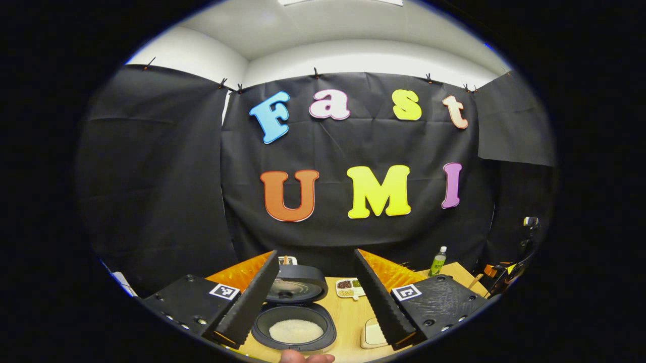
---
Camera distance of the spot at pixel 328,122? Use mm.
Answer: 807 millimeters
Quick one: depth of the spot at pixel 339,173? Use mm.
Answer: 800 millimeters
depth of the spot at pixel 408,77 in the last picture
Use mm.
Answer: 706 millimeters
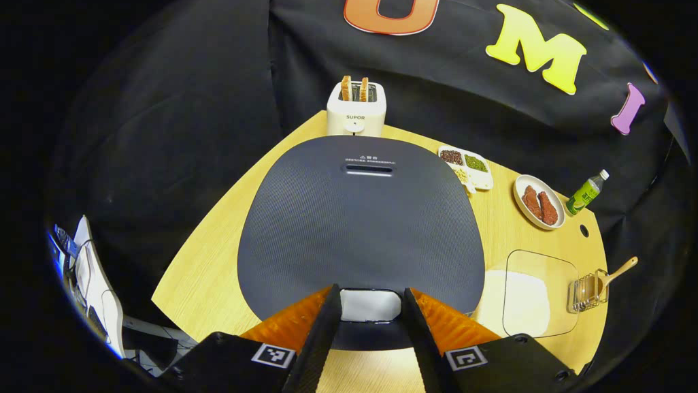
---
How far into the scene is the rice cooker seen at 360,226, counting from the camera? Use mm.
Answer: 172 millimeters
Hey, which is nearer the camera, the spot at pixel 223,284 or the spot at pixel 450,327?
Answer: the spot at pixel 450,327
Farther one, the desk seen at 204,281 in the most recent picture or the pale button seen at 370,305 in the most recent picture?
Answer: the desk
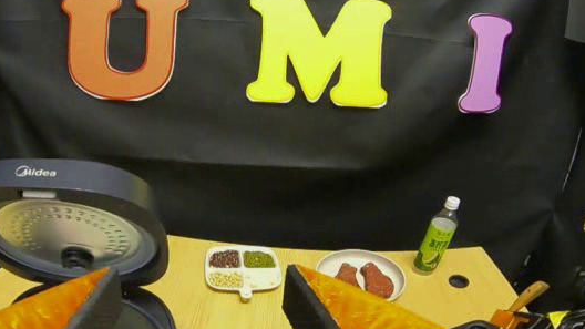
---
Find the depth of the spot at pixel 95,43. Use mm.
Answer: 694 millimeters
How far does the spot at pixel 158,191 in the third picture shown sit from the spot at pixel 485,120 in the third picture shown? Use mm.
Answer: 837 millimeters
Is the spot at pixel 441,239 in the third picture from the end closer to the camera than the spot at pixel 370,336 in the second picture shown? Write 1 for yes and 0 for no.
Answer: 0
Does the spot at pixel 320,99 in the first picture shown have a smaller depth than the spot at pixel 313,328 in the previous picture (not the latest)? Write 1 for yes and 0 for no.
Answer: 0
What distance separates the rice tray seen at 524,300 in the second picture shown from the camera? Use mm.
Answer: 246 millimeters
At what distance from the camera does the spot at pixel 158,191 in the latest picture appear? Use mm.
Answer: 806 millimeters
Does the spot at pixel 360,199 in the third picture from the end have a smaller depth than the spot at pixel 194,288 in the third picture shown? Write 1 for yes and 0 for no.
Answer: 0
